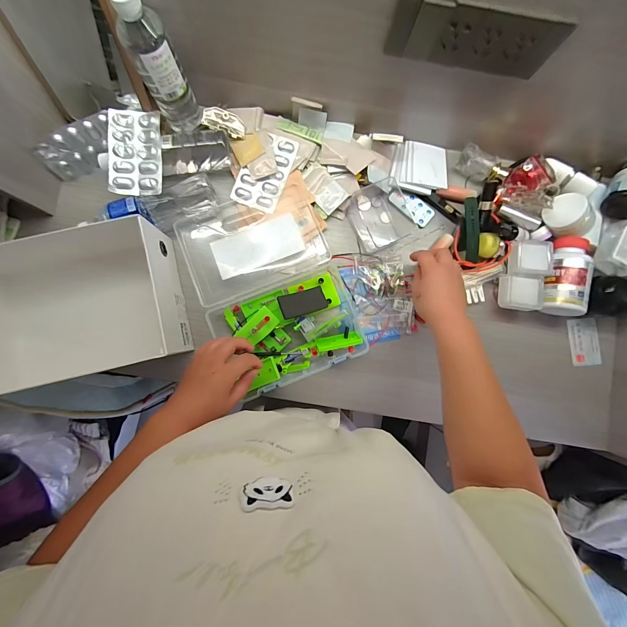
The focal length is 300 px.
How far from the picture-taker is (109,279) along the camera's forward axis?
64.2cm

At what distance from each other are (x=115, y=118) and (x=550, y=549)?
741 millimetres

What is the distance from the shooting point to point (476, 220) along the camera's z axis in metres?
0.516

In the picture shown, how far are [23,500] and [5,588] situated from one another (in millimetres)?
512

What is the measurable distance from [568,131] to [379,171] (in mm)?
316

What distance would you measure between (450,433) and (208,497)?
0.295 m

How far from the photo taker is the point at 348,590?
0.181m

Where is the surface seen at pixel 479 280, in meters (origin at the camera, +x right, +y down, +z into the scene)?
(0.293, -0.059, 0.545)

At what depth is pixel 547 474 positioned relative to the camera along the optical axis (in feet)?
2.389

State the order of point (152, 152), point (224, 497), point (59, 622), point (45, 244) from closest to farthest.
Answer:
point (59, 622) → point (224, 497) → point (152, 152) → point (45, 244)

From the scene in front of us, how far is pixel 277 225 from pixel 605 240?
1.839 feet

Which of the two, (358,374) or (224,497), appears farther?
(358,374)

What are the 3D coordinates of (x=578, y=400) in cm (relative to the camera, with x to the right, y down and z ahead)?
(47.2, 15.4, 55.7)

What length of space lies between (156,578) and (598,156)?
0.842m

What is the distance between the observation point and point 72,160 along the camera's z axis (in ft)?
1.627

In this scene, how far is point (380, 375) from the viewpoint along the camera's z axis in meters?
0.568

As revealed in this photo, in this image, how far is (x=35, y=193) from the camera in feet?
1.568

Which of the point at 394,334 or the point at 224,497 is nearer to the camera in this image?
the point at 224,497

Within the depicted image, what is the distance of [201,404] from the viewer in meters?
0.378

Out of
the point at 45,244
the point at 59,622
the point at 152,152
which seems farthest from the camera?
the point at 45,244

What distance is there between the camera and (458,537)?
0.226 m

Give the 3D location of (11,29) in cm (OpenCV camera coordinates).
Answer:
(-40.9, -38.4, 39.0)

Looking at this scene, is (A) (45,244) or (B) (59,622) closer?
(B) (59,622)
